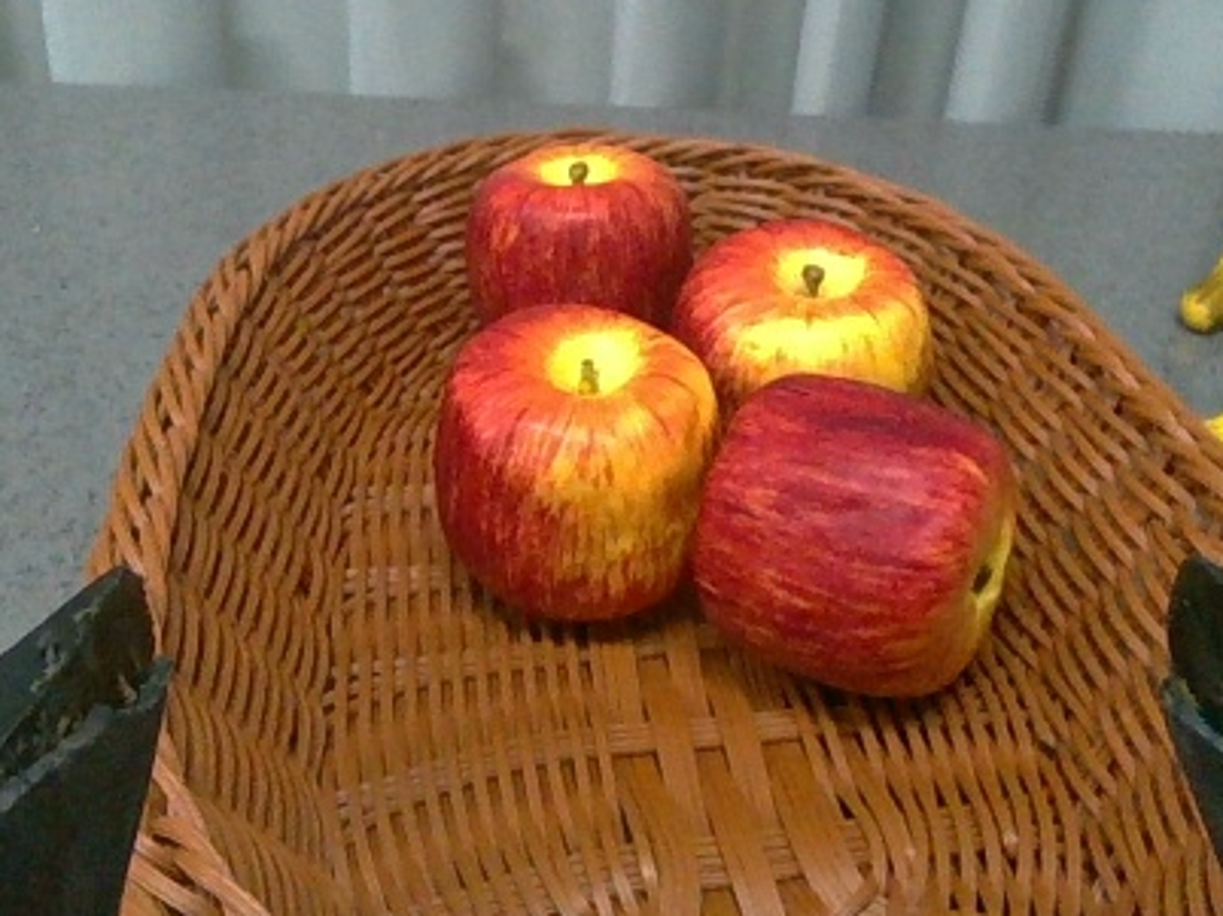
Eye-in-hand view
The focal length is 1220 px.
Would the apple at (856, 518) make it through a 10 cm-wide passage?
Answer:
yes
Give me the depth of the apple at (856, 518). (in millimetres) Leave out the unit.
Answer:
242
